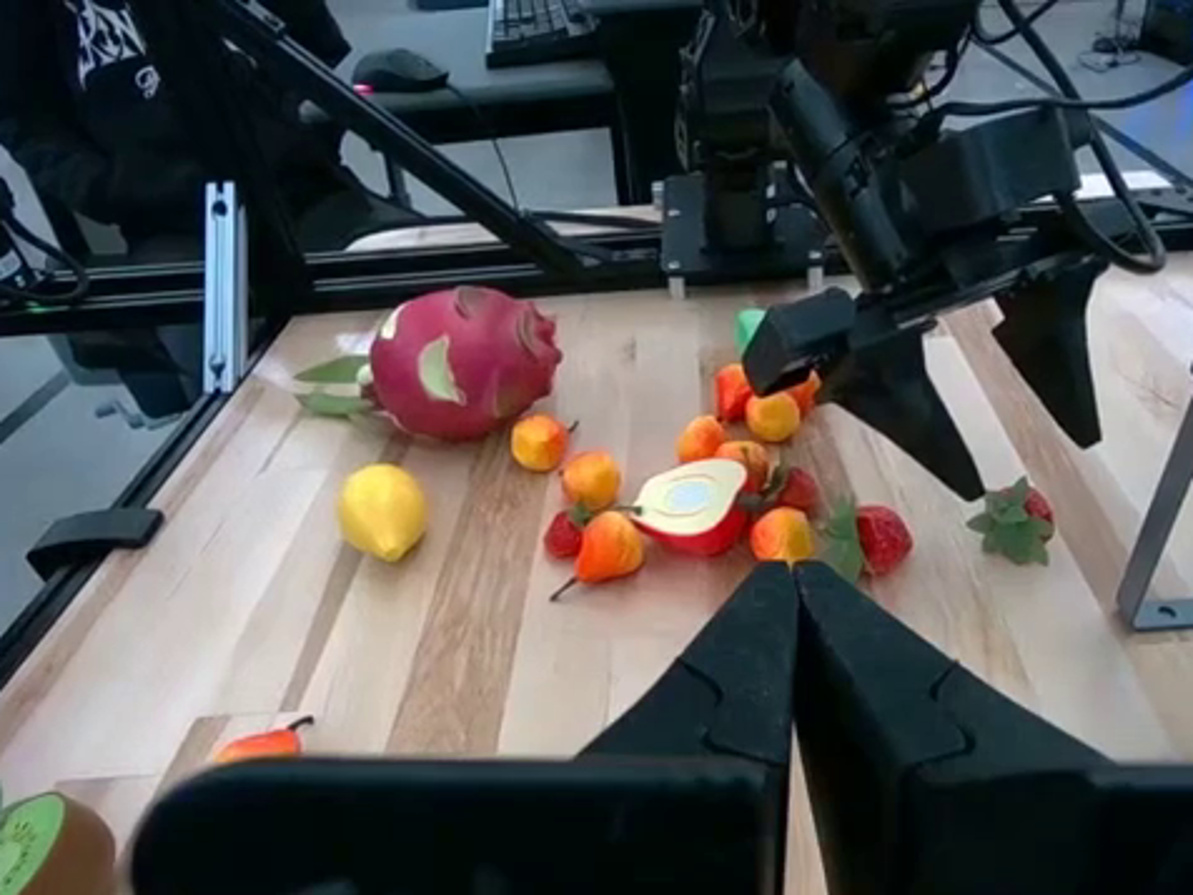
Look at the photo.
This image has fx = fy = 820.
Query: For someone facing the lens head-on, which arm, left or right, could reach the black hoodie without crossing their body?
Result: right
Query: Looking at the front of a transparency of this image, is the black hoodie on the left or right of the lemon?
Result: left
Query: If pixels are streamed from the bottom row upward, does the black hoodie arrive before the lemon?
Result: no
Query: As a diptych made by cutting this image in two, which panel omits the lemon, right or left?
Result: right
